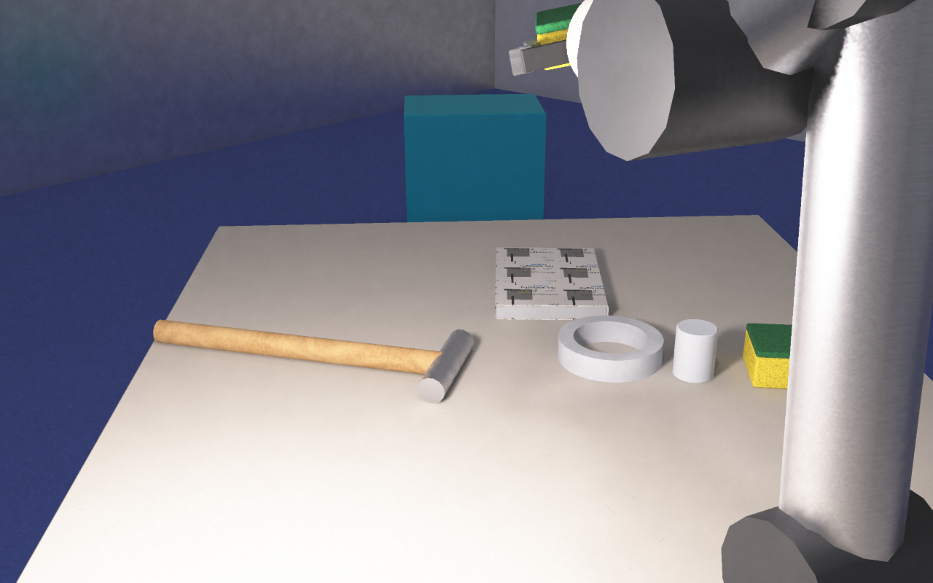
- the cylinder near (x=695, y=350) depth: 92.3 cm
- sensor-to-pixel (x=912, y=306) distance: 45.4 cm
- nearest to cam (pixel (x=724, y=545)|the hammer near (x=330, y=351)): pixel (x=724, y=545)
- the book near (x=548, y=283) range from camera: 112.6 cm
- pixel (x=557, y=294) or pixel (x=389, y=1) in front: pixel (x=557, y=294)
